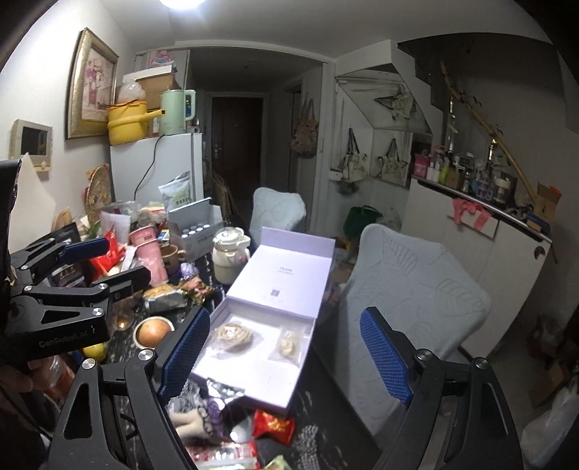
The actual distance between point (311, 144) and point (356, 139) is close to 47 cm.
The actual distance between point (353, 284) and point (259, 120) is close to 373 cm.
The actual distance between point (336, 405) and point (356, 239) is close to 198 cm.
